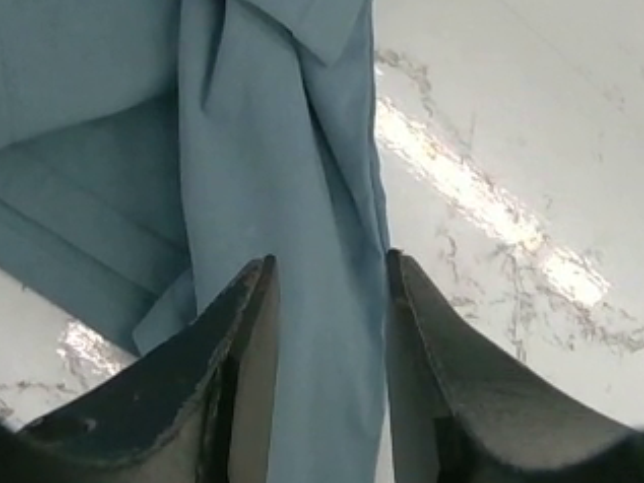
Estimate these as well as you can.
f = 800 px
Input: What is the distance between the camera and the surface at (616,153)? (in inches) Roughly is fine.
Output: It's 16 inches away.
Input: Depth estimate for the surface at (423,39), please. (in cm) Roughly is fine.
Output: 38 centimeters, roughly.
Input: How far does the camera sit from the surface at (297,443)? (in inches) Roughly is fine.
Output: Close to 14 inches.
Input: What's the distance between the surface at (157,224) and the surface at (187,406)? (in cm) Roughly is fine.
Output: Approximately 27 centimeters.
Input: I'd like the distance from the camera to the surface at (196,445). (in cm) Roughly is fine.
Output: Roughly 7 centimeters.
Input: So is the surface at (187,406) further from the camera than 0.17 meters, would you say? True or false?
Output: False
